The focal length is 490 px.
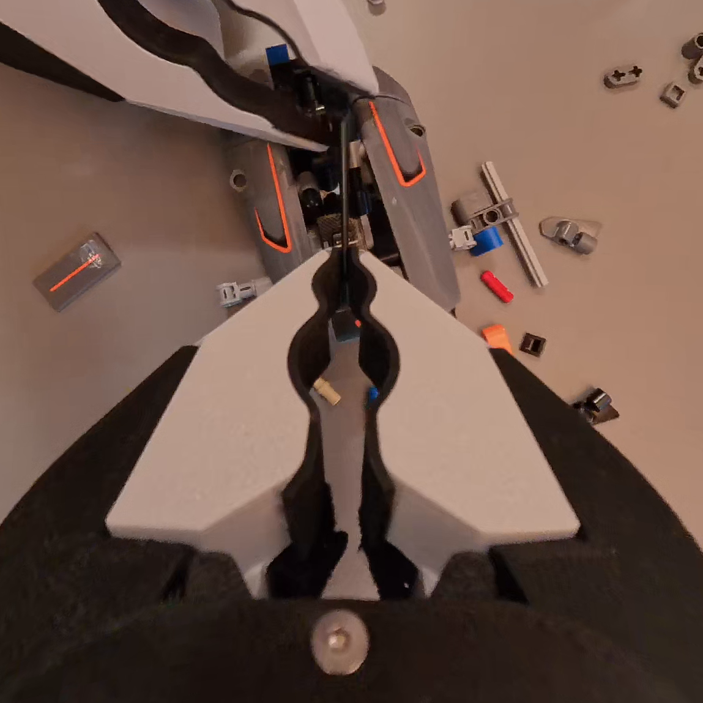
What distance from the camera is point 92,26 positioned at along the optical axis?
0.121 metres

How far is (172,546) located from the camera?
0.064m

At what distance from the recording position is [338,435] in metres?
0.205

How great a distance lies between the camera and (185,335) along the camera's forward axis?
0.202 metres

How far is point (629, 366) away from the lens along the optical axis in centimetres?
20.5

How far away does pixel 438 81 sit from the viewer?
0.644ft

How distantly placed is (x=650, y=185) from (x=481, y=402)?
0.173 m

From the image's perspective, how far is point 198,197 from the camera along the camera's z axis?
19.8cm

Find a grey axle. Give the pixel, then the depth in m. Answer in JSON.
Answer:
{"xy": [514, 221], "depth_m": 0.196}

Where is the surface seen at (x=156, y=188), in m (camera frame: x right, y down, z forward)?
(-0.081, -0.070, 0.198)

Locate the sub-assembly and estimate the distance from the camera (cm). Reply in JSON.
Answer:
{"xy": [407, 196], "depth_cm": 14.9}

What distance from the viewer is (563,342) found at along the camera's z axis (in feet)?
0.669

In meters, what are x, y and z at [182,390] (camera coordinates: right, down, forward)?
(-0.029, 0.006, 0.085)

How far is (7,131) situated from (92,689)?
0.226 metres
